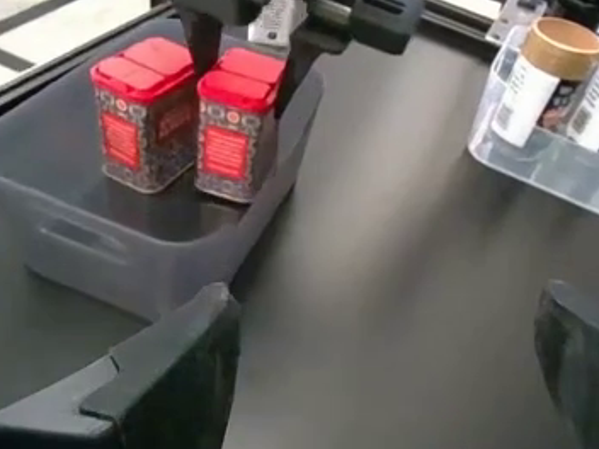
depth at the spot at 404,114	535mm.
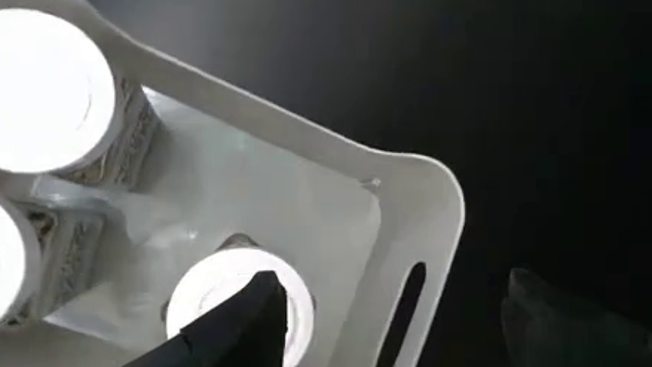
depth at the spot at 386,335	222mm.
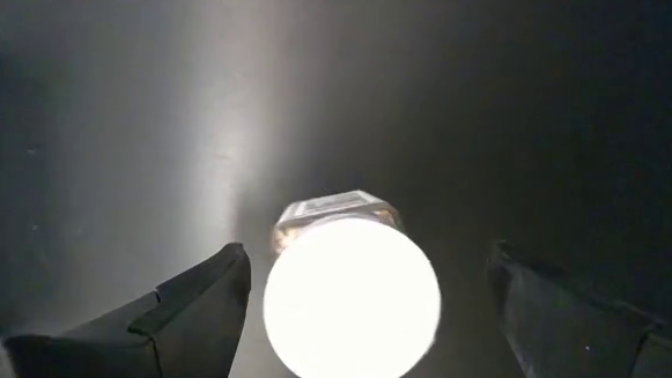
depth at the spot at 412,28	201mm.
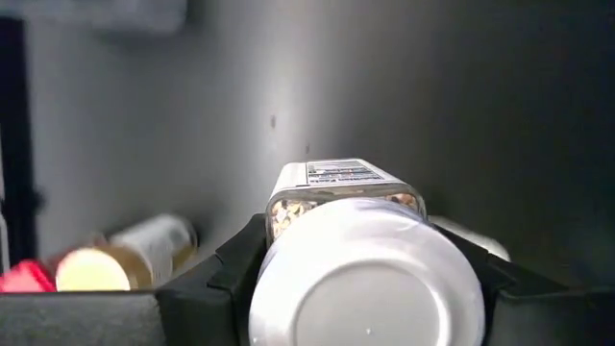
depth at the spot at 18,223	355mm.
